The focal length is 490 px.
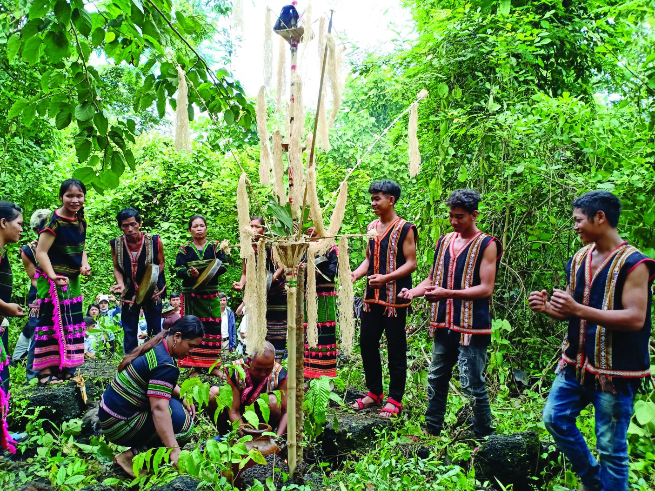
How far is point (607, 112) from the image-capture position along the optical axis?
4262mm

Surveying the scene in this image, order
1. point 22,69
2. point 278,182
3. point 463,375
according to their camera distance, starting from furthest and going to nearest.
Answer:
point 22,69 > point 463,375 > point 278,182

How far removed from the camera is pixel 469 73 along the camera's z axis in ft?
16.6

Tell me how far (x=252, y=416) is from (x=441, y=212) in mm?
3153

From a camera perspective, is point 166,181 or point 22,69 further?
point 166,181

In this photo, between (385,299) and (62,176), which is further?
(62,176)

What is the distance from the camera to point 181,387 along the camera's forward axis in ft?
8.35

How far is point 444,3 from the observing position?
19.7 feet

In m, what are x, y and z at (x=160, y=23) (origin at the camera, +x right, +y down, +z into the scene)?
(-0.69, -0.92, 1.96)

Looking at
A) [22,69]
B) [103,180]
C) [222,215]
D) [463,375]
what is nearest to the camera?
[103,180]

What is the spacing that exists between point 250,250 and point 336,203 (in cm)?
46

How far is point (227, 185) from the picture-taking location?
710 centimetres

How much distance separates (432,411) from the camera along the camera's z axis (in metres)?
3.47

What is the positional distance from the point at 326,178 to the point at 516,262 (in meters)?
3.00

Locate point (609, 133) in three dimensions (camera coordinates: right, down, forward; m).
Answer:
(2.35, -0.94, 4.11)

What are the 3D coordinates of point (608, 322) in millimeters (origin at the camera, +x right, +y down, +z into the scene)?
(1343, 368, 2382)

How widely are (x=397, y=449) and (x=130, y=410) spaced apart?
1761 mm

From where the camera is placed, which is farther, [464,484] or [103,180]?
[464,484]

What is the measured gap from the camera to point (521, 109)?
446 centimetres

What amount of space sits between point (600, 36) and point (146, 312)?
5617mm

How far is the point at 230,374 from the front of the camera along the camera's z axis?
10.7 feet

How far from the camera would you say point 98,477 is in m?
3.12

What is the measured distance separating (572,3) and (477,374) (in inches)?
177
